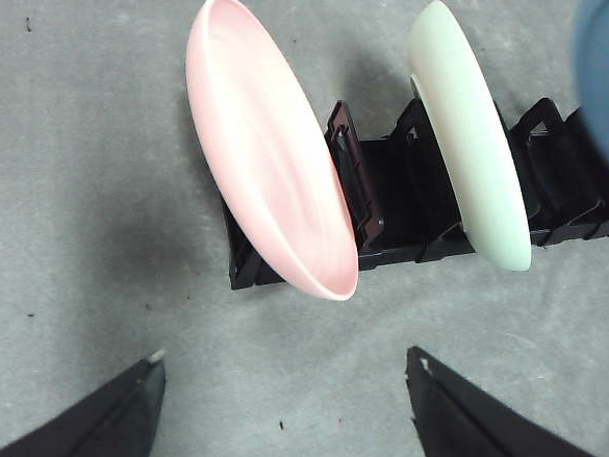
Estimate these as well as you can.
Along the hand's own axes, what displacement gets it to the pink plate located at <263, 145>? 17 mm to the left, 24 mm up and 235 mm forward.
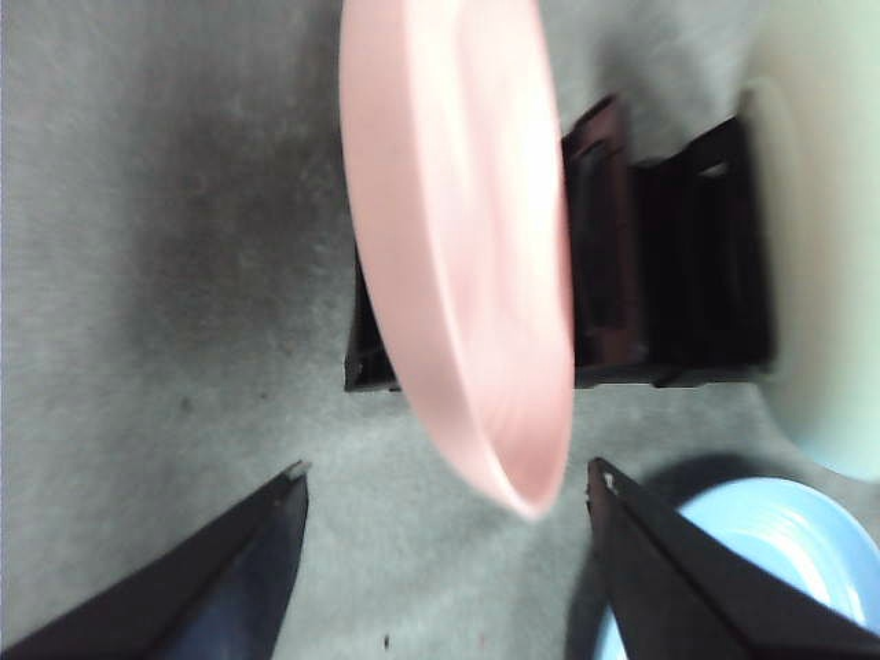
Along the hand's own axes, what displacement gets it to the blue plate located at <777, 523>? 169 mm to the right, 138 mm down and 167 mm forward.
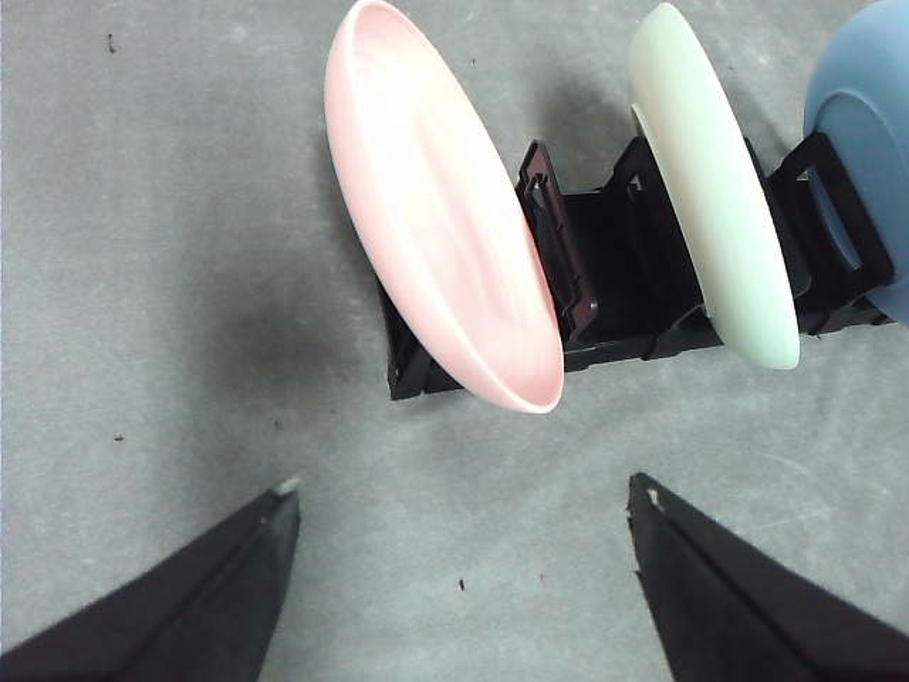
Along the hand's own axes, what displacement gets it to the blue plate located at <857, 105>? 221 mm to the right, 68 mm up and 286 mm forward.
